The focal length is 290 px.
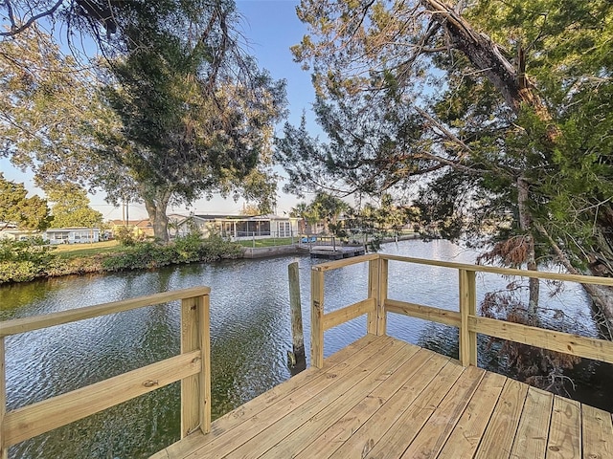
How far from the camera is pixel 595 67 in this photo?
260 centimetres

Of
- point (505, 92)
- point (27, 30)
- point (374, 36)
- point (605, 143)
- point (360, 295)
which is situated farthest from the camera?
point (360, 295)

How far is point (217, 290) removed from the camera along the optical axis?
8.61 m

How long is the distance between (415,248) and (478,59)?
12.9 meters

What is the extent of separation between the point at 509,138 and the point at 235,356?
15.7 feet

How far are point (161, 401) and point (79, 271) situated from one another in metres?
8.95

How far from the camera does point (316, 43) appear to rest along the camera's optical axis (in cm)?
401

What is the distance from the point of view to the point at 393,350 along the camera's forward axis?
92.6 inches

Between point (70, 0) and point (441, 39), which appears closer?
point (70, 0)

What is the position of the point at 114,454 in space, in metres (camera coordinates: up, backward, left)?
(-2.27, -2.89, 1.93)

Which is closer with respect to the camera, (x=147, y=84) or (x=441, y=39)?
(x=147, y=84)

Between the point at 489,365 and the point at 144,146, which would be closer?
the point at 144,146

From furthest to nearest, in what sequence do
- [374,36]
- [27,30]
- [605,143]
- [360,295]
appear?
[360,295], [374,36], [27,30], [605,143]

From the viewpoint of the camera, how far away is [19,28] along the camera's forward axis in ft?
7.35

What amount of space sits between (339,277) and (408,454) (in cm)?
902

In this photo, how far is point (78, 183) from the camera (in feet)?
37.8

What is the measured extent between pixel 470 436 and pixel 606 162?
2.37 metres

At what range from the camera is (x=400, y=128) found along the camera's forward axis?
12.8 feet

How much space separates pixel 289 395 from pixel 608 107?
3.07m

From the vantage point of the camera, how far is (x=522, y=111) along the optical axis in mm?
2594

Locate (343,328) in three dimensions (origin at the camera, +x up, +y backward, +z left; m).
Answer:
(-1.98, -5.73, -0.74)

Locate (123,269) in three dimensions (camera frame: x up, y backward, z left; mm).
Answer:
(-1529, -11047, 7054)

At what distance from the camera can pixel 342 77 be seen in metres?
4.07
